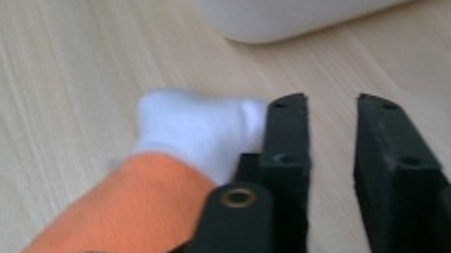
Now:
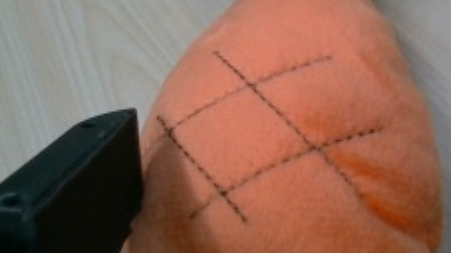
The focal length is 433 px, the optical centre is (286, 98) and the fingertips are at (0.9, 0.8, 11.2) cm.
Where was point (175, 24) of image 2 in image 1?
[63, 153]
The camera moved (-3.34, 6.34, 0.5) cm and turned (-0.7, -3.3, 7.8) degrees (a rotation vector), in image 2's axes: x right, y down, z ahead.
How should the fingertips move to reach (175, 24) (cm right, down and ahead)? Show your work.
Same point in image 1: (63, 153)
Lens distortion: small
Corrected for the turn = (63, 153) rotated by (0.7, 3.3, -7.8) degrees = (103, 173)
Parallax in y = 173 - 24 = 149 px
Pixels from centre = 173 - 98 = 75 px
Depth = (focal length * move down - pixels from centre * move ahead) / parallax = (433 * 6.34 - 75 * 0.5) / 149 = (2745.22 - 37.5) / 149 = 2707.72 / 149 = 18.2 cm
Right of the camera = (x - centre x) * depth / focal length = (175 - 286) * 18.2 / 433 = -4.7 cm
Down from the camera = (y - centre y) * depth / focal length = (24 - 98) * 18.2 / 433 = -3.1 cm
From the fingertips = (right, down, depth) - fingertips = (-4.7, -3.1, 18.2) - (0.9, 0.8, 11.2) = (-5.6, -3.9, 7.0) cm
Would closing now pinch that exact spot? no
